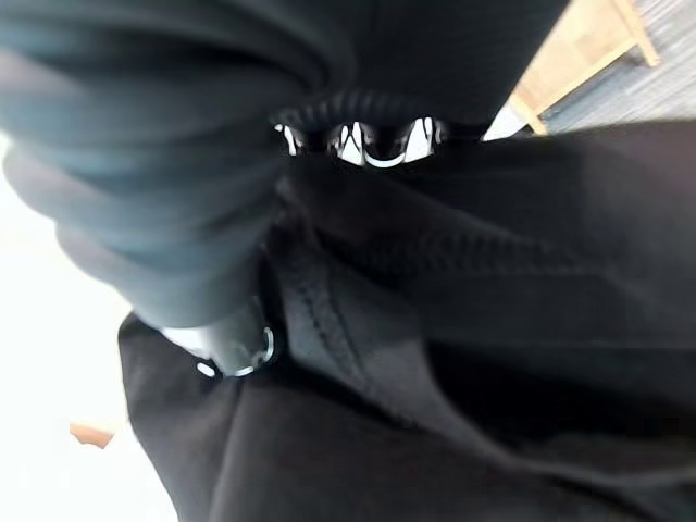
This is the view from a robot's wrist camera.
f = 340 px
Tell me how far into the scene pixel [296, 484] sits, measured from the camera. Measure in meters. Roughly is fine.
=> 0.07
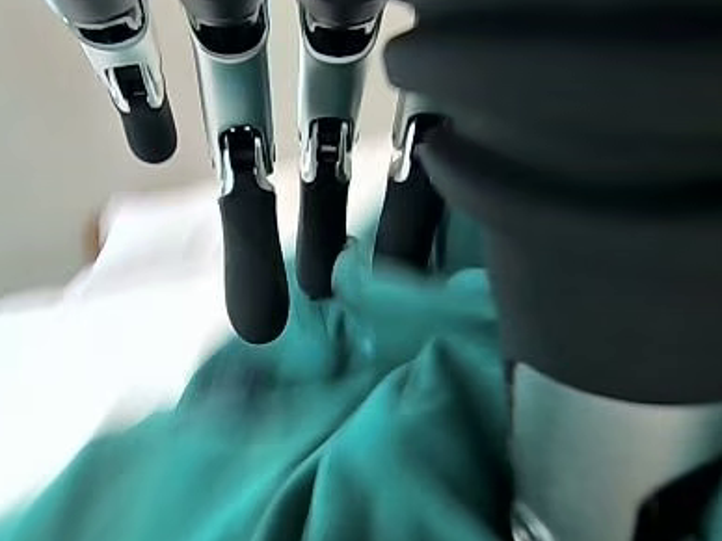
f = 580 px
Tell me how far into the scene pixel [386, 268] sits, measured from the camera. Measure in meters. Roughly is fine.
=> 0.16
